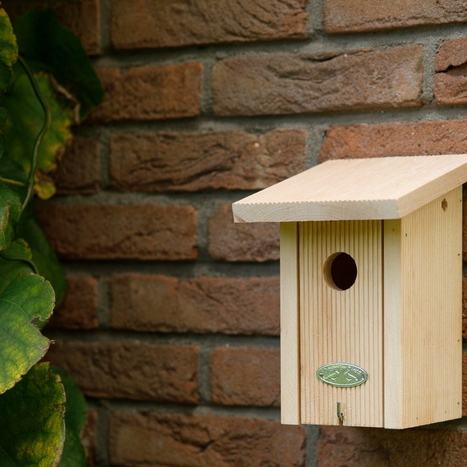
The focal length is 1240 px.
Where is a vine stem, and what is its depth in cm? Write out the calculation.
Location: (40, 133)
Opposite edges: (22, 209), (25, 60)
Apparent size = sqrt((25 - 22)**2 + (209 - 60)**2) = 149 px
Actual size ~ 14.5 cm
Depth = focal length * actual size / apparent size = 1240 * 14.5 / 149 = 120.7 cm
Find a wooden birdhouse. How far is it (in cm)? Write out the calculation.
Location: (371, 287)
Opposite edges: (369, 424), (371, 159)
Apparent size = sqrt((371 - 369)**2 + (424 - 159)**2) = 265 px
Actual size ~ 23.0 cm
Depth = focal length * actual size / apparent size = 1240 * 23.0 / 265 = 107.6 cm
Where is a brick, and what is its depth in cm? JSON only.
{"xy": [454, 136], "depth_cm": 117.0}
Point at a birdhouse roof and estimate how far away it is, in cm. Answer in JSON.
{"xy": [361, 188], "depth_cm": 105.1}
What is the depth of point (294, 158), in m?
1.230
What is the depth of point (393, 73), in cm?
118.9
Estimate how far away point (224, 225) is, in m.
1.258
